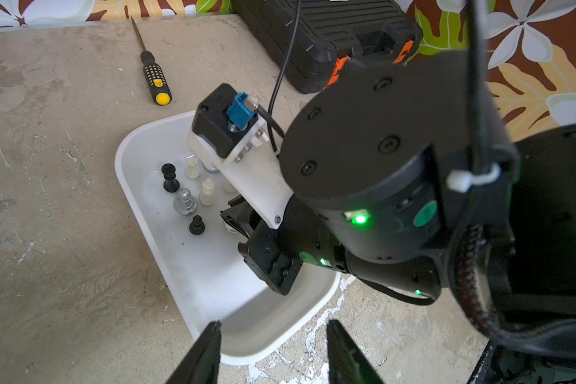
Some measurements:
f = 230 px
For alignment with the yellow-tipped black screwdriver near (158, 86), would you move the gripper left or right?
left
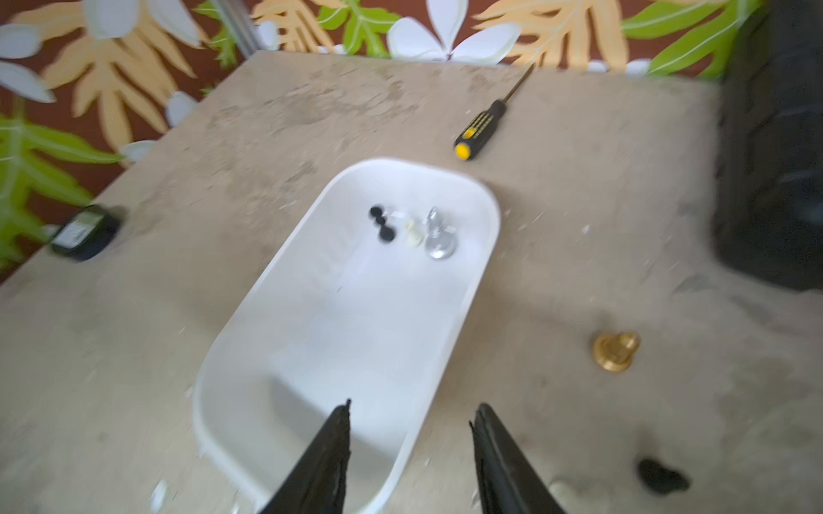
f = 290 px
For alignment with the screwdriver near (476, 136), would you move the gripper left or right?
right
